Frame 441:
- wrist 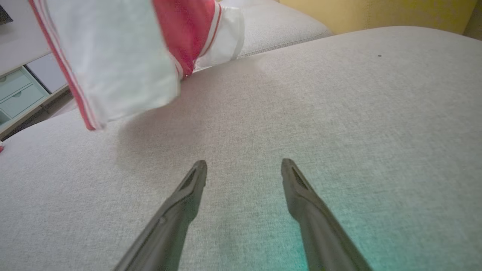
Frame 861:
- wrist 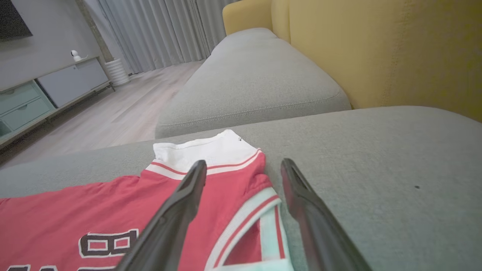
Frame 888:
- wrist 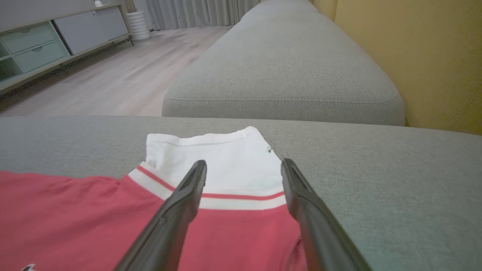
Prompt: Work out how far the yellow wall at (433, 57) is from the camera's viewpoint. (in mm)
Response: Around 339mm.

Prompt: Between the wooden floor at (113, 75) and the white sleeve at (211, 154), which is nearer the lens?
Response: The white sleeve.

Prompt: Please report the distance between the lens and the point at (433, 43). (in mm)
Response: Around 339mm.

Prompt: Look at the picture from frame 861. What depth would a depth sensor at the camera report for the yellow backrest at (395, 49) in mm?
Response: Around 363mm.

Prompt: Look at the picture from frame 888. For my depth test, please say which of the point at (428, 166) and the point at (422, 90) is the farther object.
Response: The point at (422, 90).

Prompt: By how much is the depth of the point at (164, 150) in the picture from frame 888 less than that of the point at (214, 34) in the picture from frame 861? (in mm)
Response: 2928mm.

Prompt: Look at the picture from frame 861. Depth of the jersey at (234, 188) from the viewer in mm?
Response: Around 193mm.

